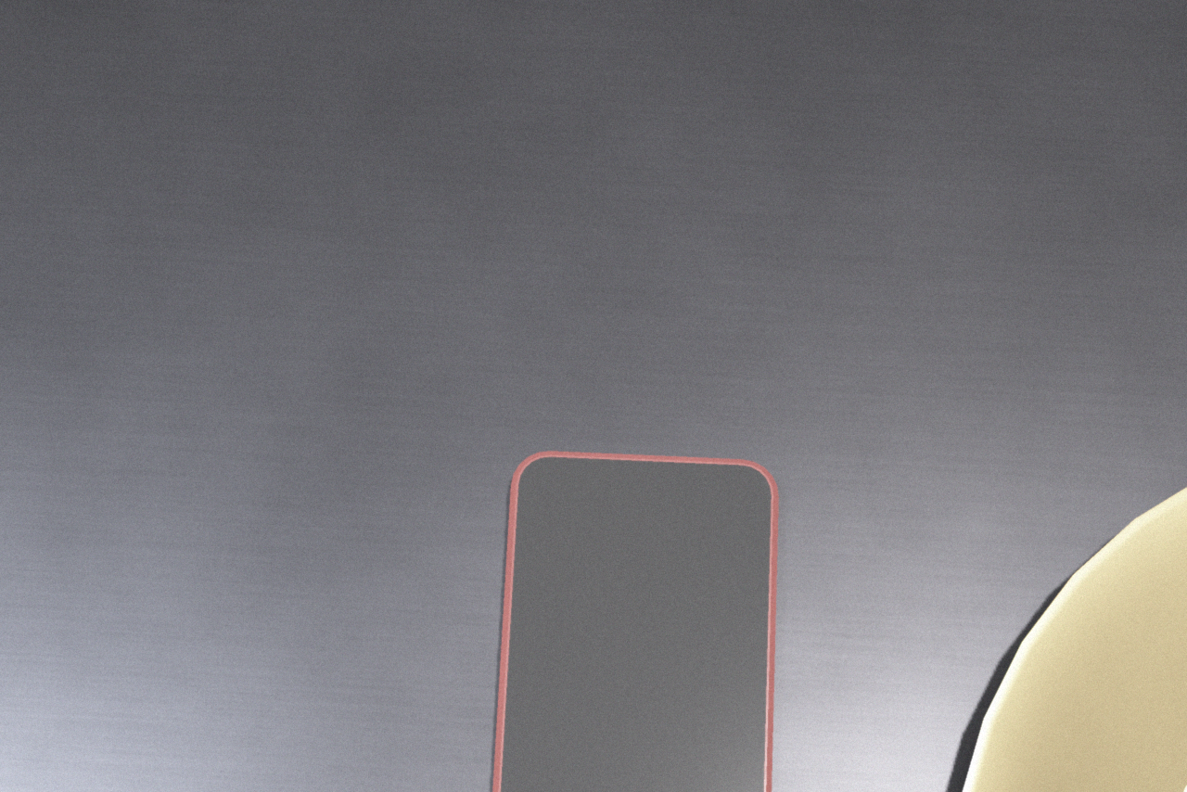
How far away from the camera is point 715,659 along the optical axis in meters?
0.586

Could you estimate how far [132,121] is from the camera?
64.0 cm

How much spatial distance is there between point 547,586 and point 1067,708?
5.22 inches

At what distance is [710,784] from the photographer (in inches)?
22.71

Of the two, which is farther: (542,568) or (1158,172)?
(1158,172)

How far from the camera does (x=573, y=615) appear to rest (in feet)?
1.935

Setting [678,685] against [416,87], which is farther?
[416,87]

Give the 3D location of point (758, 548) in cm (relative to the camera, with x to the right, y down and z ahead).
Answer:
(4.2, 3.9, 59.5)

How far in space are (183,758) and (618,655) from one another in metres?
0.112

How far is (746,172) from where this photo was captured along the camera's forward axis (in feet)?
2.082

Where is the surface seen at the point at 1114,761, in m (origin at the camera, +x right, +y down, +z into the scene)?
(0.128, 0.090, 0.576)

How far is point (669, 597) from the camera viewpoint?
0.591 meters

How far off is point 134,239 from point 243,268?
3.1 centimetres

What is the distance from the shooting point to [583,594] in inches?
23.28

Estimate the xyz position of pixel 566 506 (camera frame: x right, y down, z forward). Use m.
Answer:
(-0.007, 0.028, 0.598)

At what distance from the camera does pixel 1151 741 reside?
57.9 cm

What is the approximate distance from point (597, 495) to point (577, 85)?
0.119 meters

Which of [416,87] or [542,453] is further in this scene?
[416,87]

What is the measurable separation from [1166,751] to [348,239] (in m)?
0.251

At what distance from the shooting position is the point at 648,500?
0.599 m

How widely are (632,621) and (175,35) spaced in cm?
20.9
